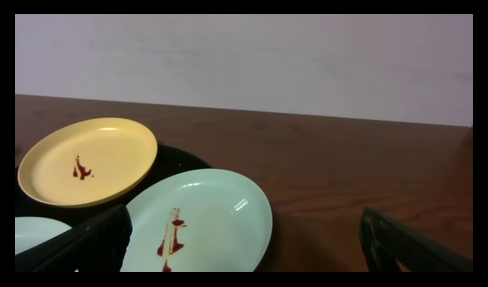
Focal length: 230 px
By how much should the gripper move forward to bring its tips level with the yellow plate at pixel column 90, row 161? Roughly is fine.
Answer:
0.24m
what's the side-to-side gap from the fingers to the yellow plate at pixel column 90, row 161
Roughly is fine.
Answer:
0.24m left
